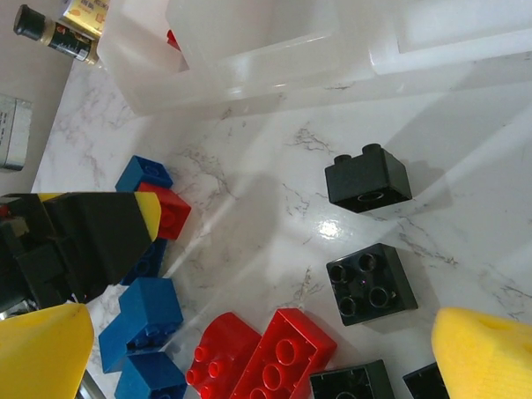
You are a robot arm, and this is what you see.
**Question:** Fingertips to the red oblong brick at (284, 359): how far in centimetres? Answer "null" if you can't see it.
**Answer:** From the end effector fingertips to the red oblong brick at (284, 359) it is 10.3 cm.

